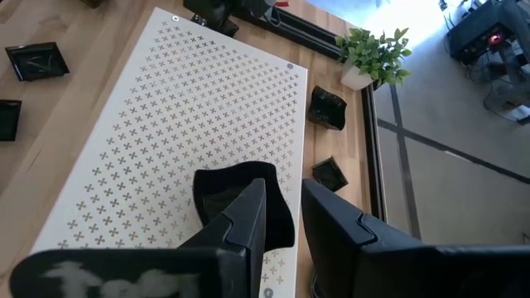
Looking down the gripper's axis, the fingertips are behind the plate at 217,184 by 0.13 m.
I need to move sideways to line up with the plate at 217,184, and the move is 0.05 m to the left.
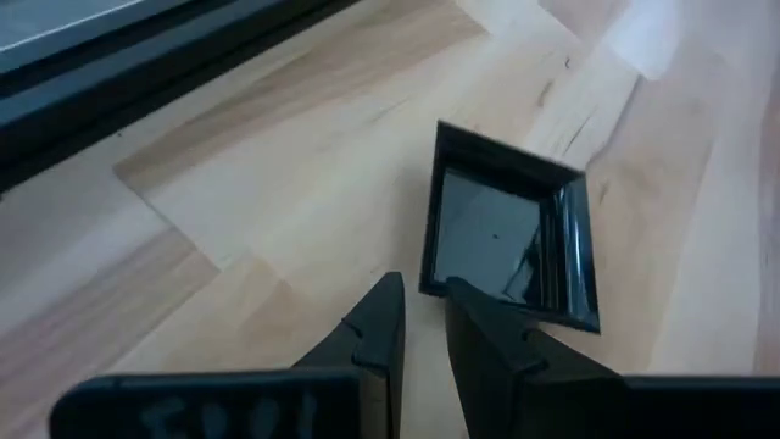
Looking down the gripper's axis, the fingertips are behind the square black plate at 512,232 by 0.04 m.
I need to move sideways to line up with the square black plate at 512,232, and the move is 0.03 m to the right.
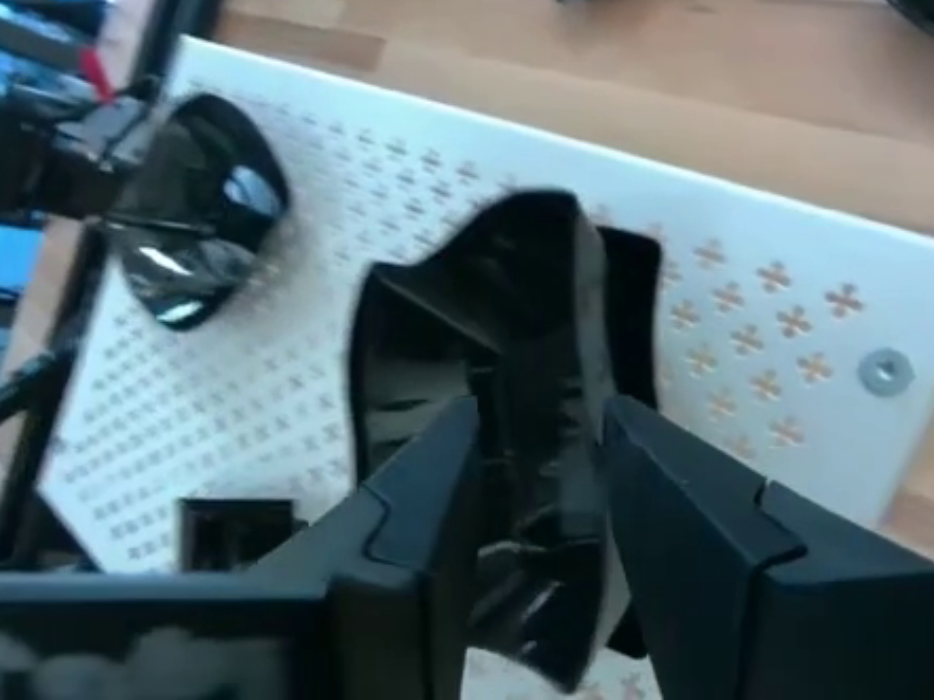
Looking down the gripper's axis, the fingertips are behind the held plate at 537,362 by 0.04 m.
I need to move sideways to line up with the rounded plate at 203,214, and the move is 0.11 m to the left.
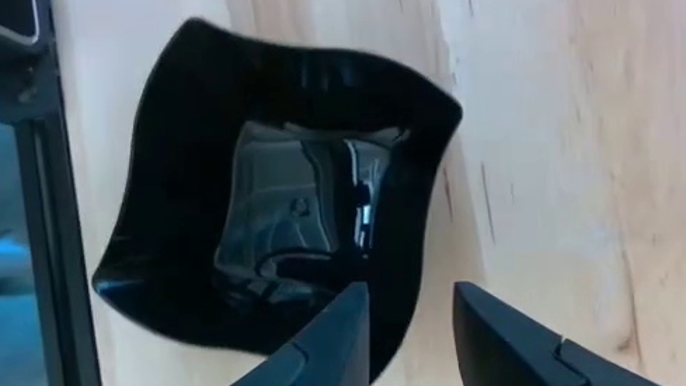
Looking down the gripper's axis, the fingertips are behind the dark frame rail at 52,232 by 0.06 m.
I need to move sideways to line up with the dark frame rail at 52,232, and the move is 0.13 m to the left.
